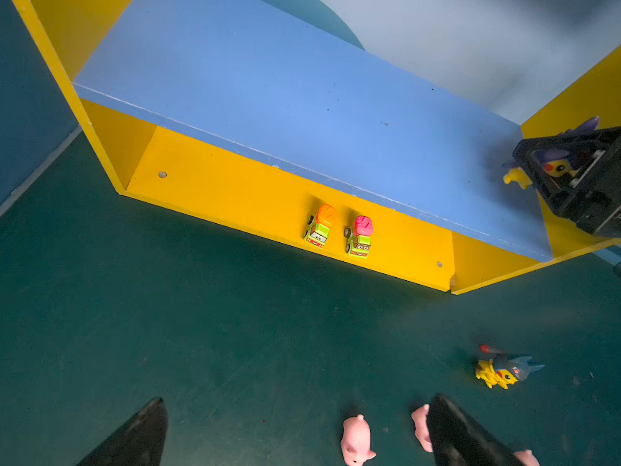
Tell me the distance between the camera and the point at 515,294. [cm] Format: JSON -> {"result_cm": 46.6}
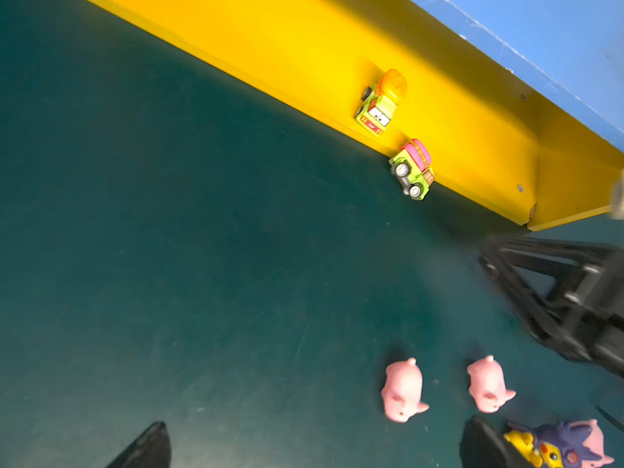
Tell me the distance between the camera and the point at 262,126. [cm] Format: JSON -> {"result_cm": 29.1}
